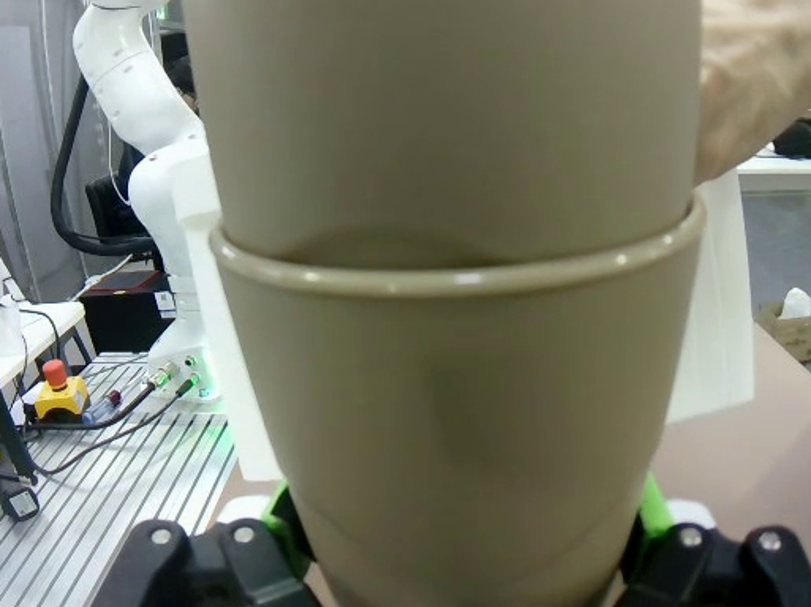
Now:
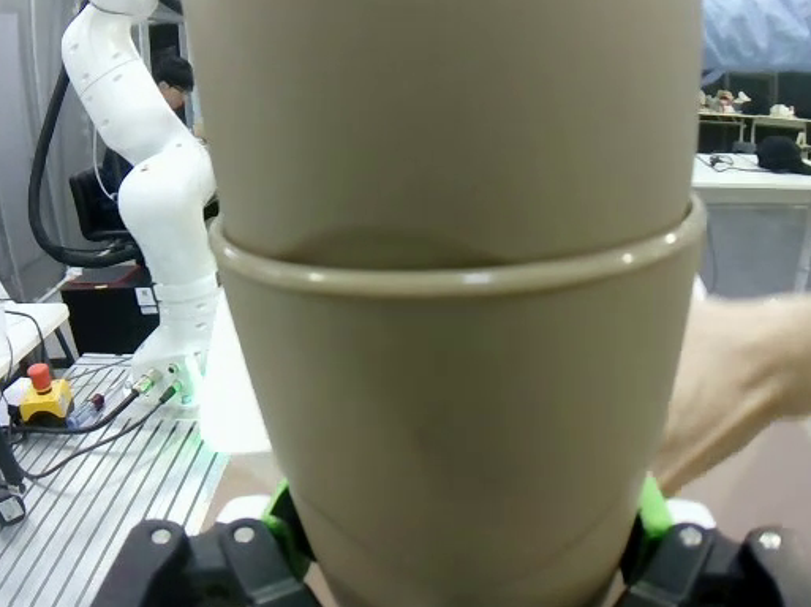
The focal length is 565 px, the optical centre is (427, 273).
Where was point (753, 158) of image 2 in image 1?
[768, 145]
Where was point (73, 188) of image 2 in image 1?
[89, 196]
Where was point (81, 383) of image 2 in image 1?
[98, 380]
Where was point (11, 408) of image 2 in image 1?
[27, 407]
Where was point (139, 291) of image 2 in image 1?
[158, 296]
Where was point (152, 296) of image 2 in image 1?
[170, 296]
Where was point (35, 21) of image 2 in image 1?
[47, 32]
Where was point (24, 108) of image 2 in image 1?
[39, 121]
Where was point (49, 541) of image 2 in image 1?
[62, 536]
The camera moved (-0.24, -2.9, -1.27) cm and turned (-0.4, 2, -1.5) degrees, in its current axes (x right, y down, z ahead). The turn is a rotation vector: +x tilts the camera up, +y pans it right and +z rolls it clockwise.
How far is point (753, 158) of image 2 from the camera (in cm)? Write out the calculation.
Match in image 1: (768, 145)
Lens distortion: too large to triangulate
Depth by eye ≈ 213.1 cm
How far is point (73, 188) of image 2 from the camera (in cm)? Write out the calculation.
Match in image 1: (89, 196)
Lens distortion: too large to triangulate
Depth by eye ≈ 268.6 cm
